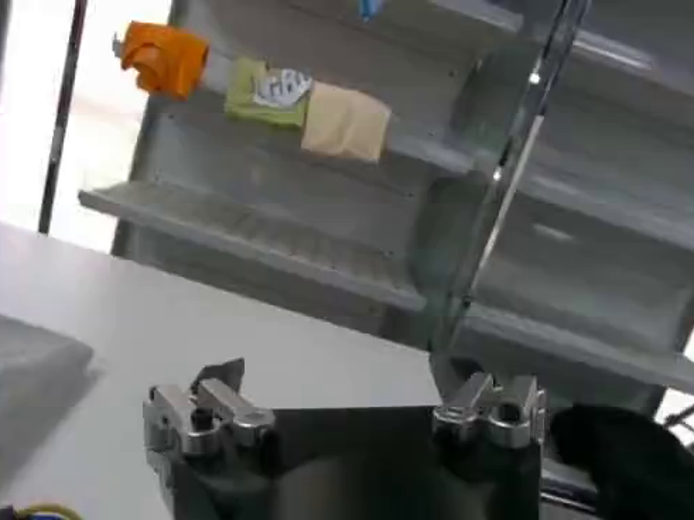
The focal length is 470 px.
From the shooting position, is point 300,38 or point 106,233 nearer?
point 300,38

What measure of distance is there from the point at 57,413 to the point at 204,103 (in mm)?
1283

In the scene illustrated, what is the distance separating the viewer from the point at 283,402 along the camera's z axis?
0.419m

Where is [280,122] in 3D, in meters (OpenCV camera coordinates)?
(-0.153, -0.315, 1.072)

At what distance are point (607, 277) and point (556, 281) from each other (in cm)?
16.3

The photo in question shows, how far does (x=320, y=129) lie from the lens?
1.085 m

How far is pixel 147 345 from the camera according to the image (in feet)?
1.409

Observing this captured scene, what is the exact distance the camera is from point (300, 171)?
1.484m

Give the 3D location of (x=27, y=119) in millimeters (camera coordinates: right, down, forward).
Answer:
(-1166, -513, 1658)

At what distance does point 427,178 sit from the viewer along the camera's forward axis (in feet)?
4.888

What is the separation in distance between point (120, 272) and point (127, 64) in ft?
2.298

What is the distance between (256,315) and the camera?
58.5 cm

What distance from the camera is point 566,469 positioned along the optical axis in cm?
140.7

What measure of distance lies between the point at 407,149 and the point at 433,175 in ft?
1.224

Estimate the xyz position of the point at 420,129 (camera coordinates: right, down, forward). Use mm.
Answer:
(229, -410, 1490)

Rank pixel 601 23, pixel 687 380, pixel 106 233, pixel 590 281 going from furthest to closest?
pixel 106 233 → pixel 590 281 → pixel 687 380 → pixel 601 23

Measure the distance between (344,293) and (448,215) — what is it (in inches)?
17.40

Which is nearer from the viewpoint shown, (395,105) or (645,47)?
(645,47)

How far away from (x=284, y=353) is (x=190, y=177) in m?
1.121

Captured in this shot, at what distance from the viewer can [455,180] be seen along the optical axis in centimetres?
132.7

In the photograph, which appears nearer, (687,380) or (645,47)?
(645,47)

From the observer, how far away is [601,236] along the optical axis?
148.4 cm

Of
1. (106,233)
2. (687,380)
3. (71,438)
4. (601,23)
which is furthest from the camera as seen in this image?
(106,233)
